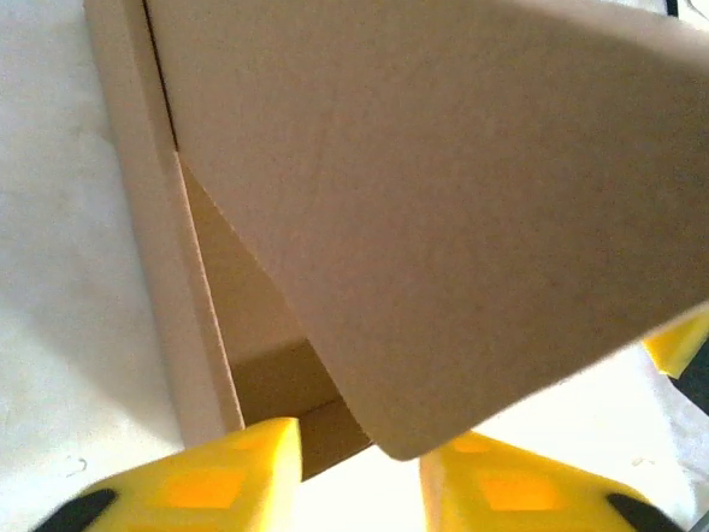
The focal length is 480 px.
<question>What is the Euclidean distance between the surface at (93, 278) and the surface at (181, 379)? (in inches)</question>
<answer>1.6 inches.</answer>
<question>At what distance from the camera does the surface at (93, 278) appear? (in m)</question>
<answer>0.144 metres.</answer>
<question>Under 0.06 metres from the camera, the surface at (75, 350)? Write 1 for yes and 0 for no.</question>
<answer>0</answer>
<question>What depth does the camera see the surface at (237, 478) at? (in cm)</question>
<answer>7.0 centimetres.</answer>
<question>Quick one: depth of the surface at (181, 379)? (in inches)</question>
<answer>5.6 inches.</answer>
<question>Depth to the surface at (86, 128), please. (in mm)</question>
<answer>148 millimetres.</answer>
